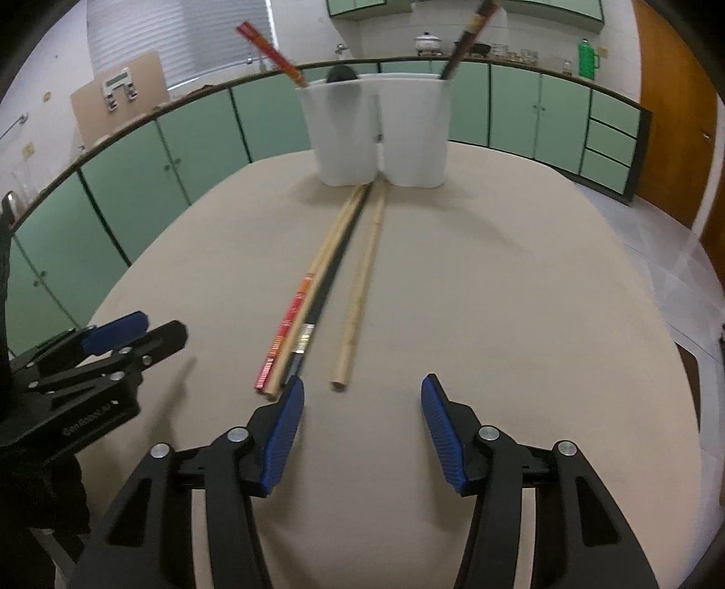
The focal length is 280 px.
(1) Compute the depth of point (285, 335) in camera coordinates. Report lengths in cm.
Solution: The camera is 15.7 cm from point (285, 335).
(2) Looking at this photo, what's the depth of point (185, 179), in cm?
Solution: About 108.6 cm.
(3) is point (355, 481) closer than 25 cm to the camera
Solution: yes
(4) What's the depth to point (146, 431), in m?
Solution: Close to 0.121 m.
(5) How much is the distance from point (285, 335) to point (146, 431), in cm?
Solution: roughly 11.4 cm
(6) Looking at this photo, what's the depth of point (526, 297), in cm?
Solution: Estimated at 15.7 cm.
